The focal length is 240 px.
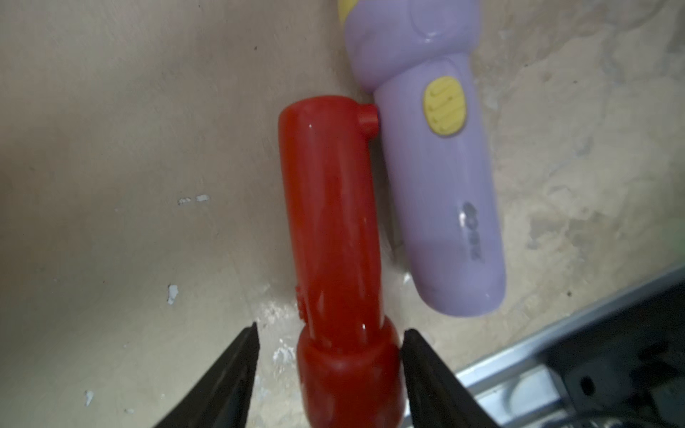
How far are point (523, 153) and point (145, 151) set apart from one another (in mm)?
181

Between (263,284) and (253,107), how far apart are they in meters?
0.081

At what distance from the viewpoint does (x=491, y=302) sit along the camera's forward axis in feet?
0.283

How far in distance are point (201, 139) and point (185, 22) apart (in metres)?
0.049

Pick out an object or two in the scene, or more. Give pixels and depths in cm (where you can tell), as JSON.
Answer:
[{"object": "dark red flashlight", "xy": [330, 207]}, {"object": "lilac flashlight", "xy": [437, 185], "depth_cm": 8.4}]

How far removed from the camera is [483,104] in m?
0.112

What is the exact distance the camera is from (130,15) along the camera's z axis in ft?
0.356

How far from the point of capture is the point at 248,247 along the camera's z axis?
121 mm

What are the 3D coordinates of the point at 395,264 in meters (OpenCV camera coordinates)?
(0.032, 0.026, 0.121)

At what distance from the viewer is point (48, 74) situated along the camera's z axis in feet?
0.367

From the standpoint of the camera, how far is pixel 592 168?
0.115 m

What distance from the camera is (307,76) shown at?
0.111 meters

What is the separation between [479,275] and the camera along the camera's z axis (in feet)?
0.276

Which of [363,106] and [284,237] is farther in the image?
[284,237]

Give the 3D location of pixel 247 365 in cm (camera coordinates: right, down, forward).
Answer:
(-3.0, 5.2, 8.5)

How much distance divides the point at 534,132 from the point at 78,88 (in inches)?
8.49
